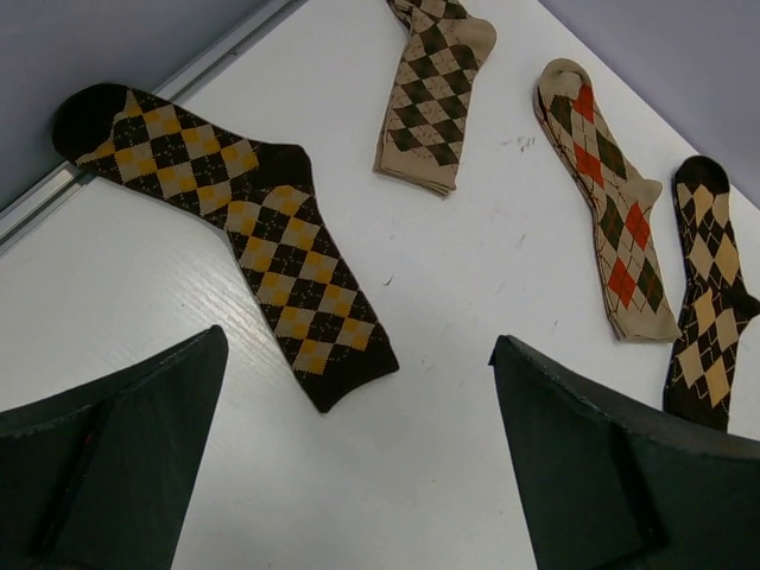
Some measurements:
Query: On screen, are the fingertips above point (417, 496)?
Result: Yes.
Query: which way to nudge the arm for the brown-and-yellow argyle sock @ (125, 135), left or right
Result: Left.
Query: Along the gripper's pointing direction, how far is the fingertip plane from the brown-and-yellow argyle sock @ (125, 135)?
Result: 8.8 inches.
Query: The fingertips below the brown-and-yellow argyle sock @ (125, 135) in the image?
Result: Yes.
